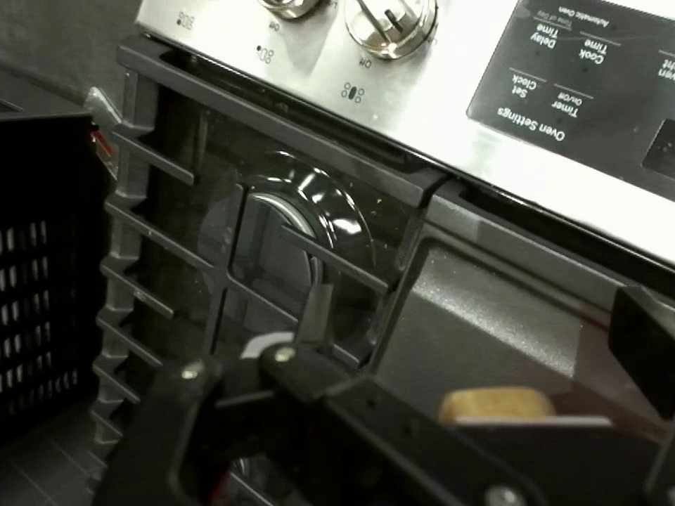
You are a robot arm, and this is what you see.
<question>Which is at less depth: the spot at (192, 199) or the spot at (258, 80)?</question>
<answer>Pretty sure it's the spot at (258, 80).</answer>
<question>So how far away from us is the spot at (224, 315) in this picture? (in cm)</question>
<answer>The depth is 40.8 centimeters.</answer>
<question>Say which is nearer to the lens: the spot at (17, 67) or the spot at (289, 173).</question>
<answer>Should be the spot at (289, 173).</answer>
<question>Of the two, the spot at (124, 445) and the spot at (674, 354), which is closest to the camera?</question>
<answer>The nearer one is the spot at (124, 445).</answer>
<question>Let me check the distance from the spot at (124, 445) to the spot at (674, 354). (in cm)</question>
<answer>roughly 12.3 centimeters</answer>
